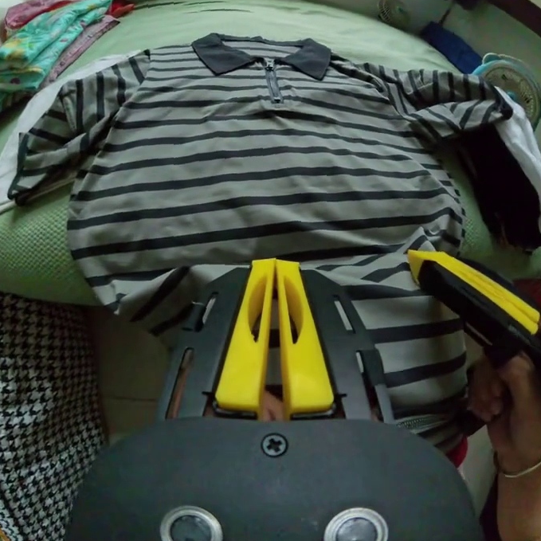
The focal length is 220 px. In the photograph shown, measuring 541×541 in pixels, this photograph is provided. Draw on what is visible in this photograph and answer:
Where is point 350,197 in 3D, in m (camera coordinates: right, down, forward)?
(0.105, -0.096, 0.272)

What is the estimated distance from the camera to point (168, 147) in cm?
26.8

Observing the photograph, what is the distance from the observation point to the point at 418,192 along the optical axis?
0.934ft

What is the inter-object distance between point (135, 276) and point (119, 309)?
1.99 inches

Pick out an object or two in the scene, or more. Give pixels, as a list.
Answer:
- green-covered bed [340, 35]

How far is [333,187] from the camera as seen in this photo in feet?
0.896

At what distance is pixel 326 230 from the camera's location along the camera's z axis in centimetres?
26.3

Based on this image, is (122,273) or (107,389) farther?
(107,389)

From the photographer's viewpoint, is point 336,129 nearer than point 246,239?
No

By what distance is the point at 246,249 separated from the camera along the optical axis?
25.7 centimetres

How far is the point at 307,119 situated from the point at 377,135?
0.131m

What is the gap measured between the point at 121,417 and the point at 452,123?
118.8 centimetres

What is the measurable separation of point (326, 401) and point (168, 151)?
33.0 centimetres

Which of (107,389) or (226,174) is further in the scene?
(107,389)

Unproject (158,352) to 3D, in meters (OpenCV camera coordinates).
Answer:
(-0.360, 0.258, 0.633)

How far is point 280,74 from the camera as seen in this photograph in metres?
0.325

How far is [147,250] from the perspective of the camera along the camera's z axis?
0.247m

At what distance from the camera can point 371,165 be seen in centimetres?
29.2
